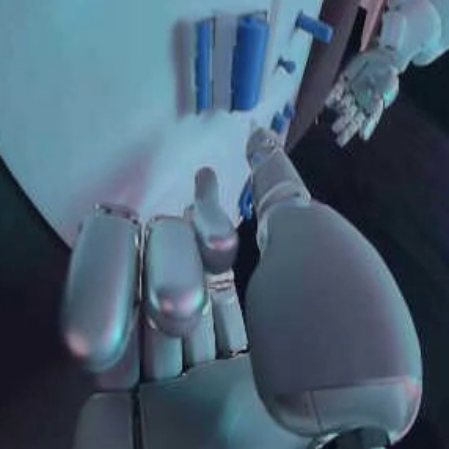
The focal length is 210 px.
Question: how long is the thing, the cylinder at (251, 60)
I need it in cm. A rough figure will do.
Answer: Roughly 6 cm.

